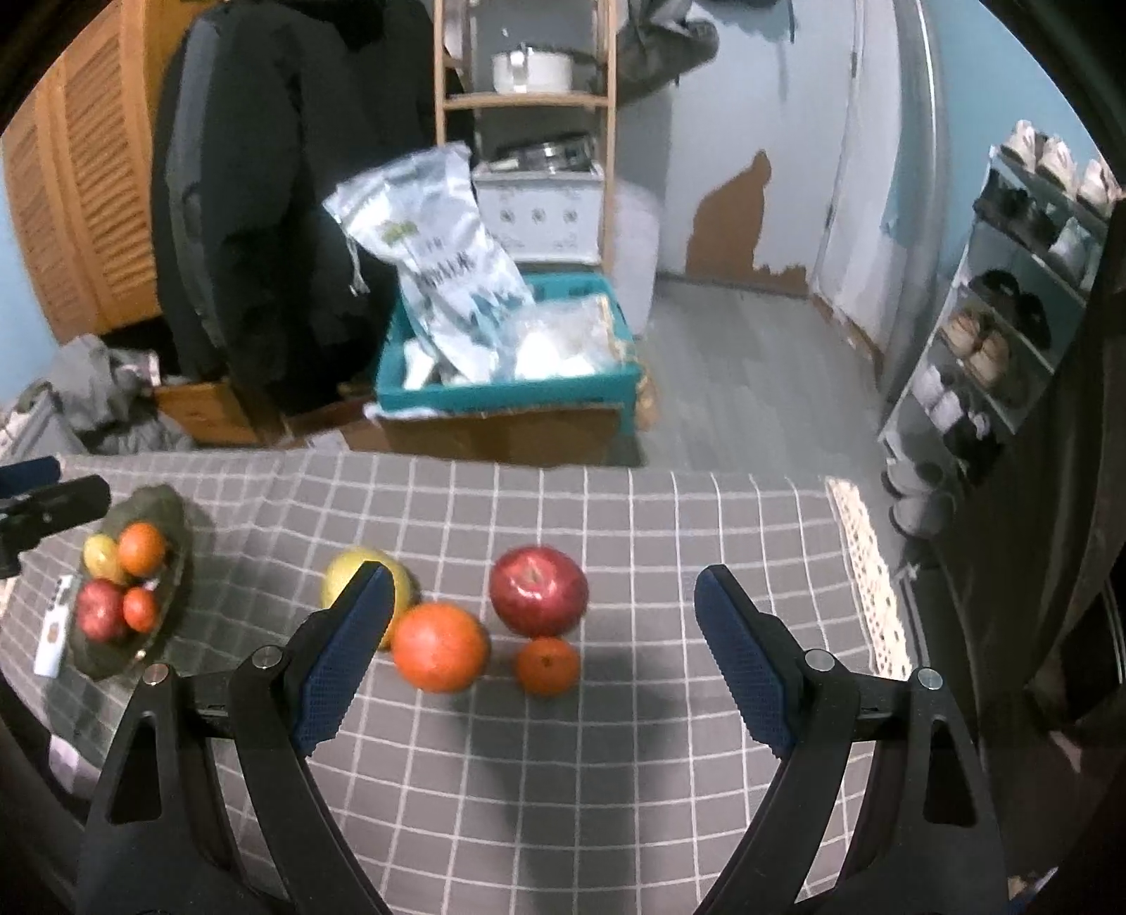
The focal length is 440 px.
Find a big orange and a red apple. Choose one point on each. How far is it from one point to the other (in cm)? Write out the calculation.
Big orange: at (440, 650), depth ≈ 25.8 cm
Red apple: at (537, 589), depth ≈ 28.4 cm
Offset in the image plane ≈ 7.3 cm
Depth offset = 28.4 - 25.8 = 2.6 cm
Straight-line distance = √(offset in the image plane² + depth offset²) = √(7.3² + 2.6²) = 7.7 cm
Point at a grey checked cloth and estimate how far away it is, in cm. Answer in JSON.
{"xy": [616, 795], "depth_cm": 22.6}
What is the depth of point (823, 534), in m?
0.34
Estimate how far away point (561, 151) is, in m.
0.67
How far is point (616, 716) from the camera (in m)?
0.27
